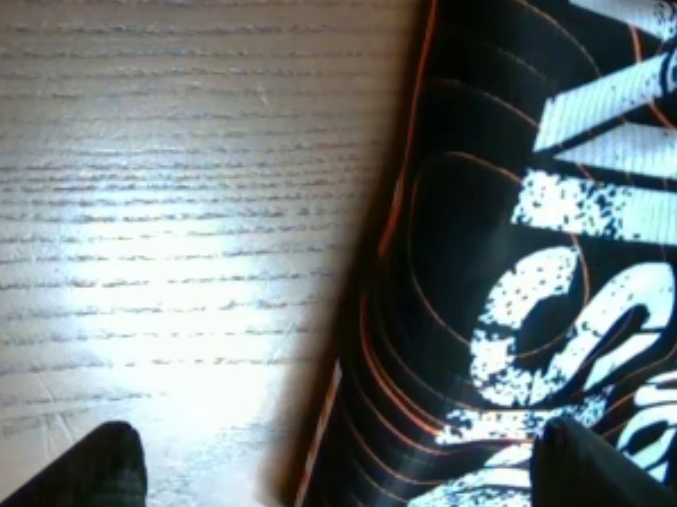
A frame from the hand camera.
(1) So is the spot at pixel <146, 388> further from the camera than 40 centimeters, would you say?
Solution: no
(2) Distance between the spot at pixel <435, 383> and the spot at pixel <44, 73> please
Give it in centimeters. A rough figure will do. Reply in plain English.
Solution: The straight-line distance between the spot at pixel <435, 383> and the spot at pixel <44, 73> is 11 centimeters.
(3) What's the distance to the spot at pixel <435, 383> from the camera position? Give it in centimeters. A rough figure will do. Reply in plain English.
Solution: Seen from the camera, the spot at pixel <435, 383> lies at a depth of 16 centimeters.
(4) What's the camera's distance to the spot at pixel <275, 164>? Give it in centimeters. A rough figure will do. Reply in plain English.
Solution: The distance from the camera to the spot at pixel <275, 164> is 18 centimeters.
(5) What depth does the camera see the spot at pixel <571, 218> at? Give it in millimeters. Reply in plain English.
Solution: The camera sees the spot at pixel <571, 218> at a depth of 151 millimeters.
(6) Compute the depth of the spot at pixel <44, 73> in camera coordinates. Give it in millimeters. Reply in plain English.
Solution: From the lens, the spot at pixel <44, 73> is about 151 millimeters away.
